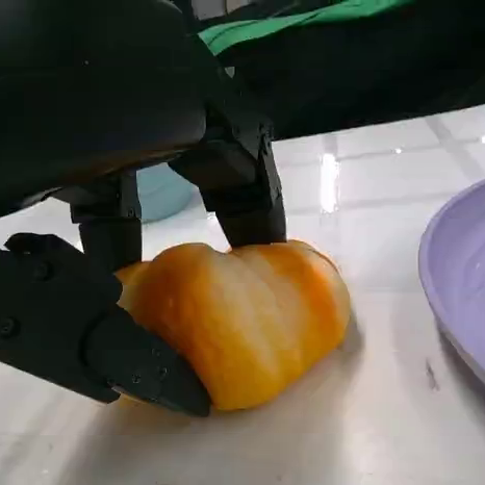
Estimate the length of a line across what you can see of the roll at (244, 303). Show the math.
Physical size ≈ 5.7 cm
Endpoints: (193, 243), (304, 374)
Size in pixels = √((304 − 193)² + (374 − 243)²) = 172 px
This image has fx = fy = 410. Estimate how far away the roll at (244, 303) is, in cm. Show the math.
Distance = focal length × physical size / size in pixels = 410 × 5.7 / 172 = 13.6 cm
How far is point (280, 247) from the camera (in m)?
0.145
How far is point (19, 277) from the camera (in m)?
0.082
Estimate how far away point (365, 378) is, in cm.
14.3
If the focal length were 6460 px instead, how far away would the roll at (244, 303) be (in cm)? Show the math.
Distance = focal length × physical size / size in pixels = 6460 × 5.7 / 172 = 214.1 cm
